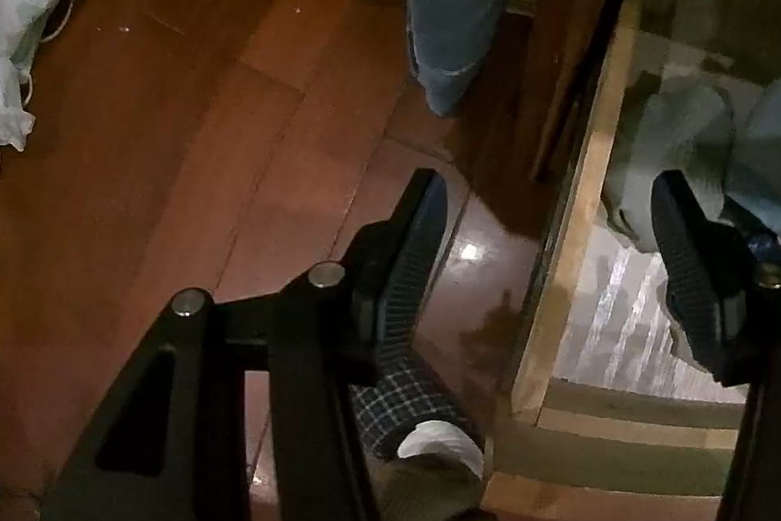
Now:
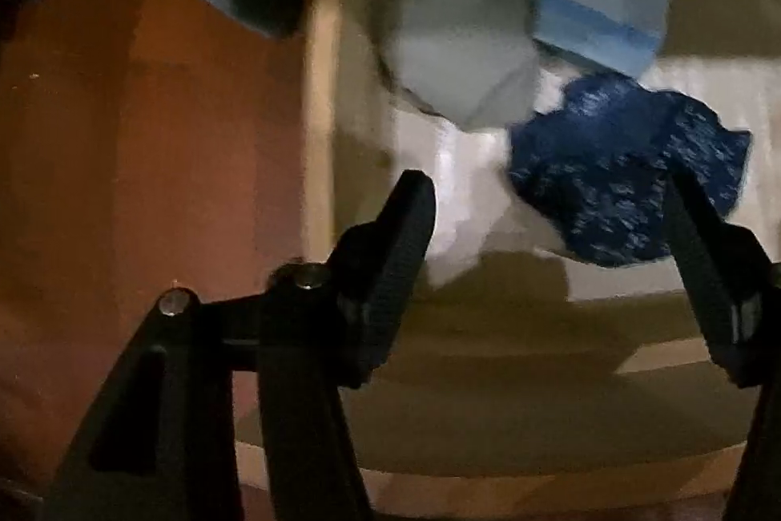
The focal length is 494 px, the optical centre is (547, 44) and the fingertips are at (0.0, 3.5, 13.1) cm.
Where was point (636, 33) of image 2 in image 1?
out of view
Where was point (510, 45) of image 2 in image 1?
[709, 195]
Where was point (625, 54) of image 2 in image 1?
[779, 218]
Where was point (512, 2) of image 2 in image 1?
[714, 161]
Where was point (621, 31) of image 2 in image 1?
out of view
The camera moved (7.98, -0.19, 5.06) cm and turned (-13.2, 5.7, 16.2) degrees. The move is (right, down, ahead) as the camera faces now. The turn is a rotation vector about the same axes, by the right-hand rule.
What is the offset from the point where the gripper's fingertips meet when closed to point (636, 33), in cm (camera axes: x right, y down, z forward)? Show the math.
In image 1: out of view, so can't triangulate
Estimated depth ≈ 19.5 cm
Right of the camera = (x - centre x) · depth / focal length = (636 - 547) · 19.5 / 494 = 3.5 cm
Down from the camera = (y - centre y) · depth / focal length = (33 - 44) · 19.5 / 494 = -0.4 cm
From the fingertips = (right, down, depth) - fingertips = (3.5, -0.4, 19.5) - (0.0, 3.5, 13.1) = (3.5, -3.9, 6.4) cm
Would closing now pinch that exact spot? no
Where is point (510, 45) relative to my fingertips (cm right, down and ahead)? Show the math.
In image 1: (709, 195)
Lens distortion: too large to triangulate
Estimated depth ≈ 19.0 cm
Right of the camera = (x - centre x) · depth / focal length = (510 - 547) · 19.0 / 494 = -1.4 cm
Down from the camera = (y - centre y) · depth / focal length = (45 - 44) · 19.0 / 494 = 0.0 cm
From the fingertips = (right, down, depth) - fingertips = (-1.4, 0.0, 19.0) - (0.0, 3.5, 13.1) = (-1.4, -3.5, 5.9) cm
Would closing now pinch that exact spot? no
